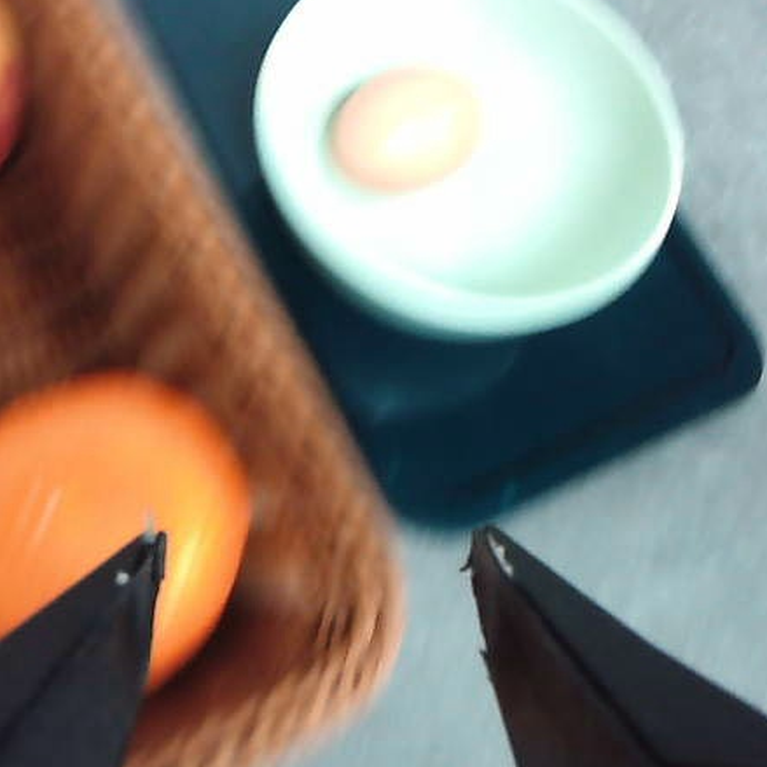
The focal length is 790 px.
Tell me if the egg seen at column 406, row 128 is wider than 0.03 m. Yes or no?
Answer: Yes
